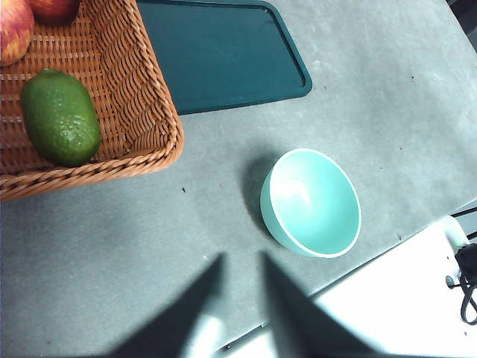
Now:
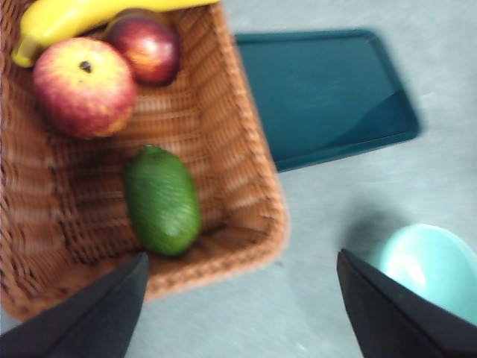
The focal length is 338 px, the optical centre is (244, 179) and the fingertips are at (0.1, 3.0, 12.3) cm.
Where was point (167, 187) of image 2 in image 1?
[64, 96]
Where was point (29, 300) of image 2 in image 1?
out of view
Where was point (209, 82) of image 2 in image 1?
[110, 23]
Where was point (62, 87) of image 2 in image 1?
out of view
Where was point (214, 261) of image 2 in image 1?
[113, 163]
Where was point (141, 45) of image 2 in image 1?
out of view
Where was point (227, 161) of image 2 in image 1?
[128, 92]
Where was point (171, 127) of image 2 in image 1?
[76, 65]
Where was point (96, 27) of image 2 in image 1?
out of view
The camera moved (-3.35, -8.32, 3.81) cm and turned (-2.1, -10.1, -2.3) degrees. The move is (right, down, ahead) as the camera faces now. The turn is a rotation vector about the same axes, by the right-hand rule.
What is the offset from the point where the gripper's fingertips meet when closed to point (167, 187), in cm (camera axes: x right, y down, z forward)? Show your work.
Same point in image 1: (64, 96)
Lens distortion: small
With the camera's turn undone = (64, 96) rotated by (2.1, 10.1, 2.3) degrees = (137, 84)
Disparity in y = 84 - 187 = -103 px
Pixels from centre = 84 - 179 = -95 px
Depth = (focal length * move down - pixels from centre * move ahead) / disparity = (338 * (-8.32) - (-95) * 3.81) / (-103) = (-2812.16 - (-361.95)) / (-103) = -2450.21 / (-103) = 23.8 cm
Right of the camera = (x - centre x) * depth / focal length = (167 - 244) * 23.8 / 338 = -5.4 cm
Down from the camera = (y - centre y) * depth / focal length = (187 - 179) * 23.8 / 338 = 0.6 cm
From the fingertips = (right, down, depth) - fingertips = (-5.4, 0.6, 23.8) - (0.1, 3.0, 12.3) = (-5.5, -2.4, 11.5) cm
Would the fingertips close on that exact spot? no
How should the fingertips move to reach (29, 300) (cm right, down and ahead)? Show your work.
Same point in image 1: out of view, so can't triangulate
Depth ≈ 19.5 cm
Right of the camera = (x - centre x) * depth / focal length = (29 - 244) * 19.5 / 338 = -12.4 cm
Down from the camera = (y - centre y) * depth / focal length = (300 - 179) * 19.5 / 338 = 7.0 cm
From the fingertips = (right, down, depth) - fingertips = (-12.4, 7.0, 19.5) - (0.1, 3.0, 12.3) = (-12.5, 4.0, 7.2) cm
Would the fingertips close on that exact spot? no
